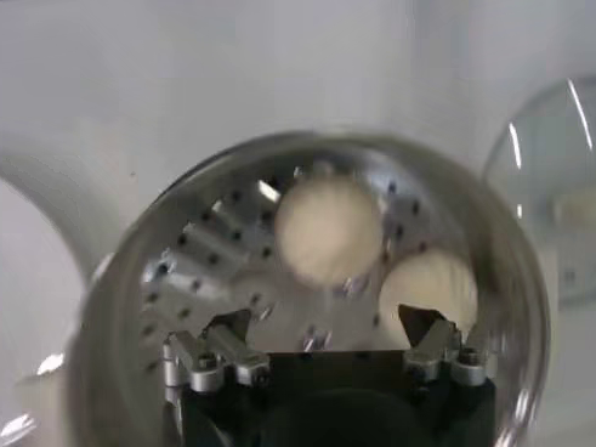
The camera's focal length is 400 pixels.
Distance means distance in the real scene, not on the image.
The distance from pixel (414, 213) to pixel (238, 180) is 5 inches.
Measured from the camera, the closer of pixel (310, 332) and pixel (86, 214) is pixel (310, 332).
From where the picture was taken, pixel (238, 180) is about 11 inches away.
Between pixel (62, 187) and pixel (396, 197), the lens is nearest to pixel (396, 197).
The scene depth at pixel (209, 188) is 11 inches.
